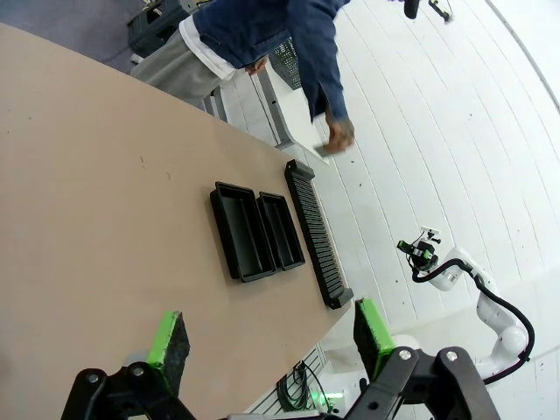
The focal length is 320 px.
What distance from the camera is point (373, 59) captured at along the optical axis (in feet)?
6.67

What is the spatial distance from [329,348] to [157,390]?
7.428 ft

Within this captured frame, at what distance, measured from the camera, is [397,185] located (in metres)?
1.94

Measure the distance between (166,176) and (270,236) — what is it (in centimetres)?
29.6

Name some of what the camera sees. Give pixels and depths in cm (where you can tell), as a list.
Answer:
- trays (241, 229)
- rack (317, 231): 100.6 cm

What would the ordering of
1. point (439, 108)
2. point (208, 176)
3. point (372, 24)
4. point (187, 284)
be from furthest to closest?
point (372, 24)
point (439, 108)
point (208, 176)
point (187, 284)

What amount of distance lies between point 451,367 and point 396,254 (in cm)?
197.1

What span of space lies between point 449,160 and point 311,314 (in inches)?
59.35

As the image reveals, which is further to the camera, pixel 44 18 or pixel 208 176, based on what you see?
pixel 44 18

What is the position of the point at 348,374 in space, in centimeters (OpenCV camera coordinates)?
(24.0, 55.4, 97.5)

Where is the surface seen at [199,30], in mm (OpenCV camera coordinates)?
(-264, -614, 909)

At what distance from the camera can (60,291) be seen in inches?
10.56

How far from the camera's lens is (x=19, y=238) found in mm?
242

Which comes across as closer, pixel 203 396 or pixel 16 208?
pixel 16 208

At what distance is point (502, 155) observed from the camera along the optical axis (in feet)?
5.24

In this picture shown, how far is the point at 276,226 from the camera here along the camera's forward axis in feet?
2.58

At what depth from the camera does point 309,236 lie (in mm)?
942

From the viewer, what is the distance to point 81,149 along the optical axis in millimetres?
349
